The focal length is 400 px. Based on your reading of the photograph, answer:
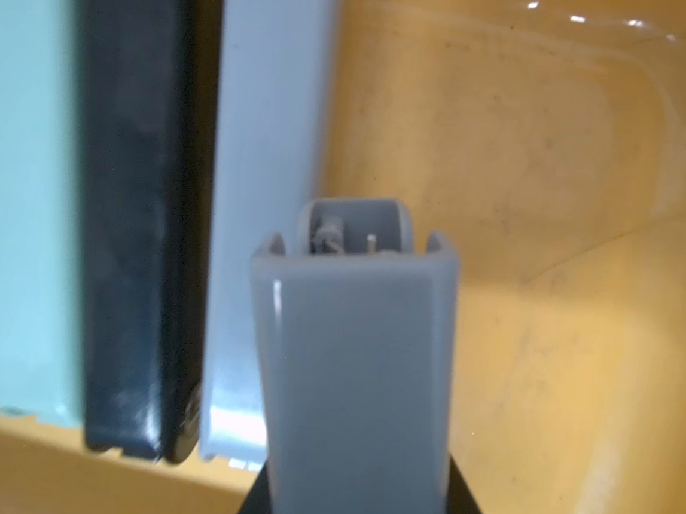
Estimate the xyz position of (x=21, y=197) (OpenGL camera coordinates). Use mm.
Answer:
(-80, 14, -105)

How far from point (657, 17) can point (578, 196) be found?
5.2cm

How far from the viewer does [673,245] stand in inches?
4.81

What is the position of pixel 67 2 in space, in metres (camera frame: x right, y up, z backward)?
(-0.065, 0.057, -0.096)

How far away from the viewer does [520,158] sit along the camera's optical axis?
12.3 centimetres

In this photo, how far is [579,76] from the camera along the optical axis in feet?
0.380

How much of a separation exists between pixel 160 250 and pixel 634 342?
5.87 inches

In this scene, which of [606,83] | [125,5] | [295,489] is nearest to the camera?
[295,489]

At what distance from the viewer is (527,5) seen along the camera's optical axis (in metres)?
0.112

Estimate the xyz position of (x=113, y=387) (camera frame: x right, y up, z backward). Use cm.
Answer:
(-6.1, -3.2, -11.5)

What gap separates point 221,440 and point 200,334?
27mm

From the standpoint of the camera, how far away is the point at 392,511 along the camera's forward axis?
6.3cm

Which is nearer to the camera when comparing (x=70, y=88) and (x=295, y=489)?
(x=295, y=489)

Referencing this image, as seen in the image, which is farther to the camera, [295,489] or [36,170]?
[36,170]

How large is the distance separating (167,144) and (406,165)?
0.069 metres

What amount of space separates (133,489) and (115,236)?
105mm

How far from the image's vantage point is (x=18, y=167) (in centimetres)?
10.4

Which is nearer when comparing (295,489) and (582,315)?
(295,489)

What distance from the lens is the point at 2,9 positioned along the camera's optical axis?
0.097 m

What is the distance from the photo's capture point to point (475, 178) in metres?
0.126

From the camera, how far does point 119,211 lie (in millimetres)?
105

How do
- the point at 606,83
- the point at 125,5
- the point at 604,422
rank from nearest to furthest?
1. the point at 125,5
2. the point at 606,83
3. the point at 604,422
